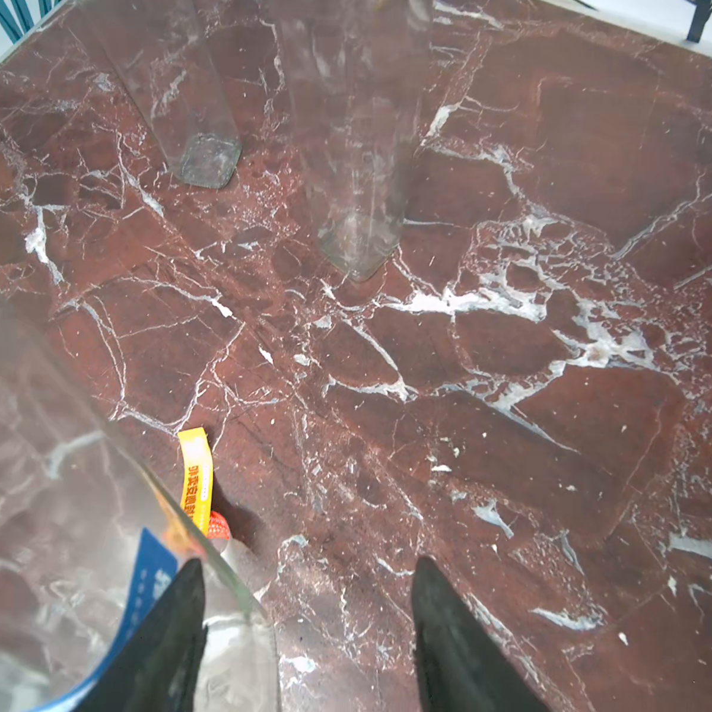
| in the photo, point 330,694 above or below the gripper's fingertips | Below |
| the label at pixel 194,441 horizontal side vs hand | Left |
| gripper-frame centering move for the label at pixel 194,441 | 8.2 centimeters to the left and 9.6 centimeters down |
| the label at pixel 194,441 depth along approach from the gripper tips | 16.9 centimeters |
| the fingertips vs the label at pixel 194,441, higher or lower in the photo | Lower |
